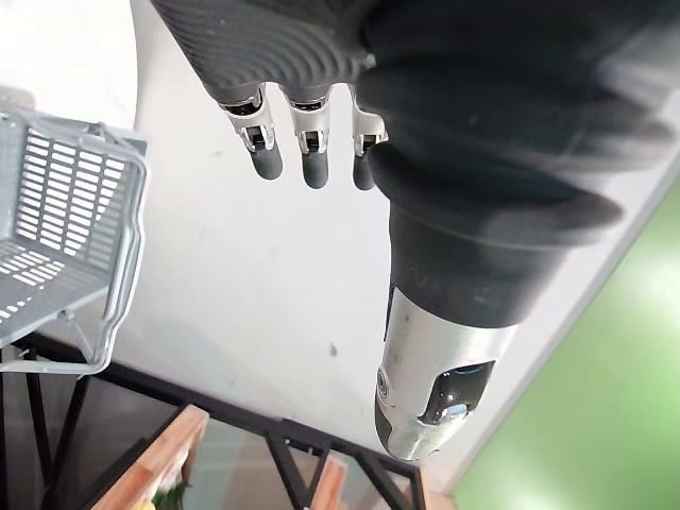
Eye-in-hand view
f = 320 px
what's the real distance the point at (525,173) to the point at (81,16)
Roughly is fine.
Answer:
It comes to 70 centimetres.
Tell me the distance between the point at (385,146) and the point at (559,424). Roughly is fine.
Answer:
Around 105 centimetres.
At what distance from the camera does the point at (597,469) appear? Roughly is fine.
Answer:
Its depth is about 88 centimetres.
Depth of the point at (559,424) from the viewer? Roughly is fine.
Answer:
It's roughly 84 centimetres from the lens.
in the picture how much farther away the point at (81,16) is than the point at (385,146)
Roughly is fine.
Answer:
I'd say 39 centimetres.
Check if the point at (53,243) is closer to camera than the point at (479,188).
Answer:
no
